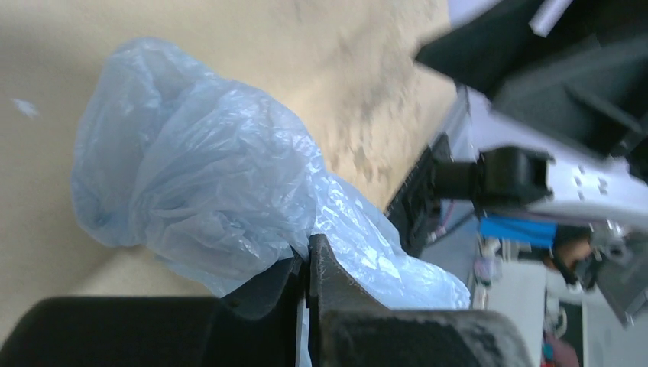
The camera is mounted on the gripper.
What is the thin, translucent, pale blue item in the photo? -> It is a thin plastic bag.
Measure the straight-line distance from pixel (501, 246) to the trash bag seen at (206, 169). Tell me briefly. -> About 1.47 metres, straight-line.
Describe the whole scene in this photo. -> A black gripper at the bottom edge is at a translucent bluish plastic bag, with a tan, stained surface behind it. On the right, blurry black and white equipment, a bright blue item and other clutter can be seen in the background.
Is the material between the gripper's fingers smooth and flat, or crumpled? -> Crumpled and bunched up
